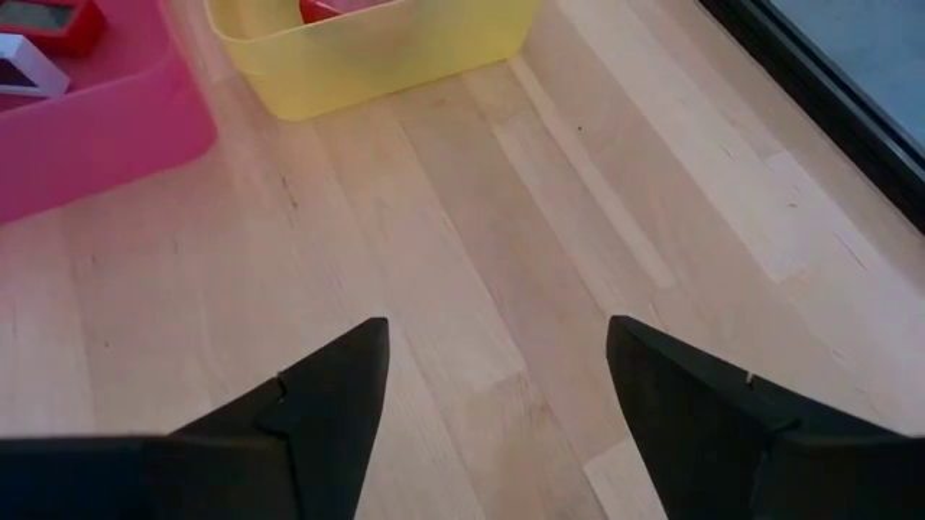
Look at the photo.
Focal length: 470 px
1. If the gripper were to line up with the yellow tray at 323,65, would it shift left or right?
Left.
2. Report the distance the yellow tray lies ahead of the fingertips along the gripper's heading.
17.1 centimetres.
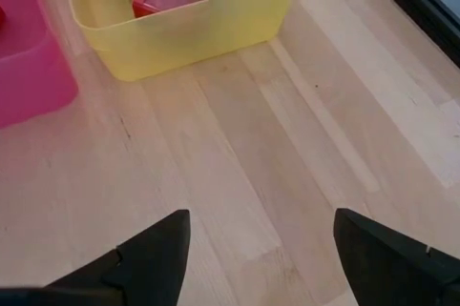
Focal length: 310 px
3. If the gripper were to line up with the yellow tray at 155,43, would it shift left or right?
Left.
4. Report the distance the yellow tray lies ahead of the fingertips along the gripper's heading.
17.4 centimetres.
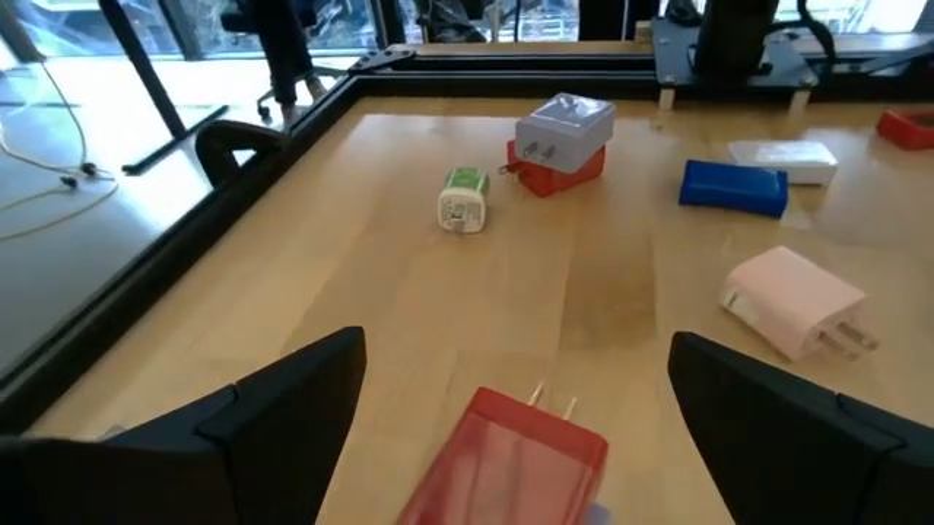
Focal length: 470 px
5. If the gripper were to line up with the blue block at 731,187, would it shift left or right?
Right.
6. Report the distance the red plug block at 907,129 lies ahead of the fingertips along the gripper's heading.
25.7 centimetres.
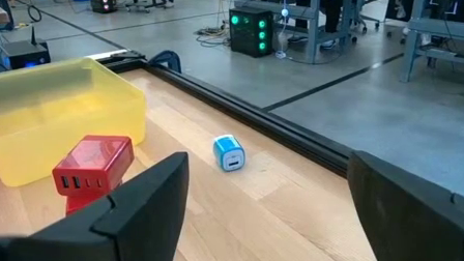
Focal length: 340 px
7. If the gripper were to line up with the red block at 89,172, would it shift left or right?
Left.
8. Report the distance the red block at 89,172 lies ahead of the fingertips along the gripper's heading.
13.3 centimetres.
